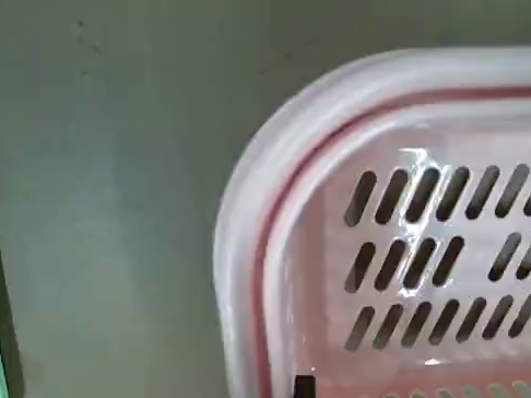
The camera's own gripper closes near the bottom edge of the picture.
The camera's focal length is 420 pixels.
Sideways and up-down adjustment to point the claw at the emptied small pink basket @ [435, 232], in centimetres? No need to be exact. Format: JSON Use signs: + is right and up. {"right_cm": 9, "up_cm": 5}
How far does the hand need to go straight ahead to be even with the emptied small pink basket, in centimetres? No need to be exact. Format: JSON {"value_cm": 10}
